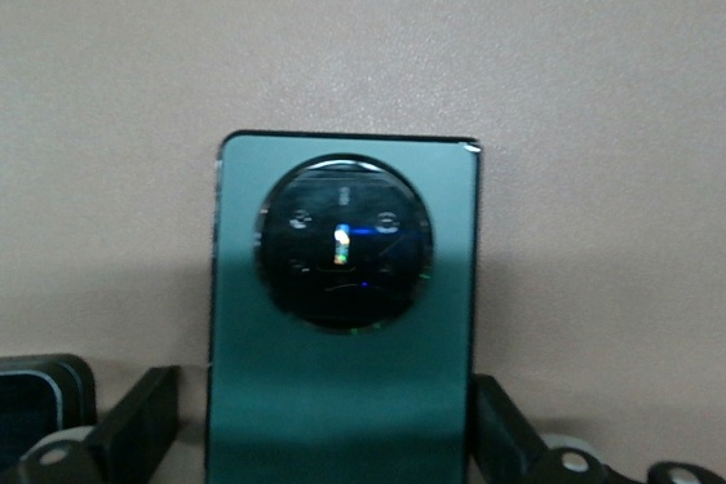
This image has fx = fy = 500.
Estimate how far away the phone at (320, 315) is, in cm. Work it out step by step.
Physical span ≈ 6.6 cm
Opposite edges: (212, 311), (472, 322)
Apparent span = √((472 - 212)² + (322 - 311)²) = 260 px
Distance = focal length × physical span / apparent span = 500 × 6.6 / 260 = 12.7 cm
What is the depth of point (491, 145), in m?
0.143
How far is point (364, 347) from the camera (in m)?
0.126
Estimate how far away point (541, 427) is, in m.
0.141
